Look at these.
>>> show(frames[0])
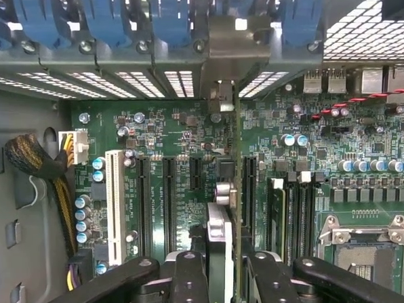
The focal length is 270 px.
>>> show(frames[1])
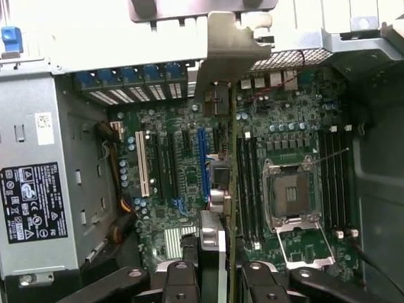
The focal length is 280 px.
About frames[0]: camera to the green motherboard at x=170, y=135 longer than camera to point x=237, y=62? Yes
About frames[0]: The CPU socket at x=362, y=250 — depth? 212 mm
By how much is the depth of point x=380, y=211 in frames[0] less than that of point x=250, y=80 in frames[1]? 155 mm
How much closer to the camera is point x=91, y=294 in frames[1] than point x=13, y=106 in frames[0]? 68 mm
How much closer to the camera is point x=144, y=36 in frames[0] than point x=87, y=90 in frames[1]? 175 mm
